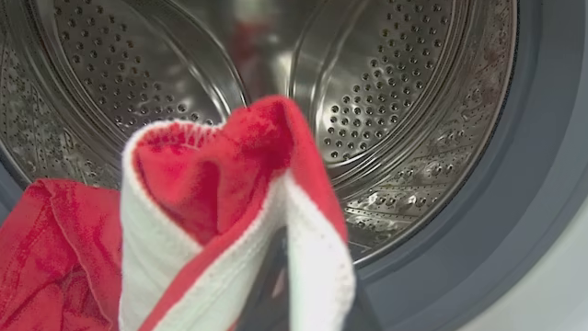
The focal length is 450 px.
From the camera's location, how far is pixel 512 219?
22.2 cm

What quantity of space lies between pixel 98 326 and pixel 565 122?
0.796ft

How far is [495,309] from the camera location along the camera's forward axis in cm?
24.9

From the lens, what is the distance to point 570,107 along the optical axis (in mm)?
191

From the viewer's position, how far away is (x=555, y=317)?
25.1 centimetres

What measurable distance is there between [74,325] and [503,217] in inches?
8.76

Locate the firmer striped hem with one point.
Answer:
[233, 285]

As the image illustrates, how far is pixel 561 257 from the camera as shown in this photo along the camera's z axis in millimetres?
233

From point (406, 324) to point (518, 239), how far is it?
7.7cm

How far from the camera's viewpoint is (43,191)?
9.85 inches

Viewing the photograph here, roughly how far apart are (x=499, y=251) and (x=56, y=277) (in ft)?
0.740

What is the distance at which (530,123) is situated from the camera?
8.31 inches

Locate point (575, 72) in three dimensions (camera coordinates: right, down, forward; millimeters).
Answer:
(117, -39, 184)

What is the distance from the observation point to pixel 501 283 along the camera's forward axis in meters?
0.237

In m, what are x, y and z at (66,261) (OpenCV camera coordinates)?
(-0.119, 0.051, 0.237)
